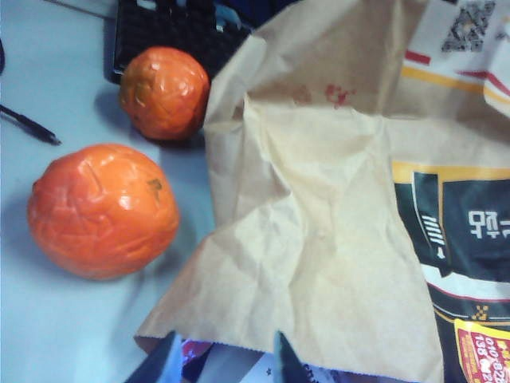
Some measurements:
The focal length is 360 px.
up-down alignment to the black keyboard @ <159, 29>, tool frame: 43 mm up
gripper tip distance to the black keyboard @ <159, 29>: 378 mm
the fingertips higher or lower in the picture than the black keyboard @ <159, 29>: lower
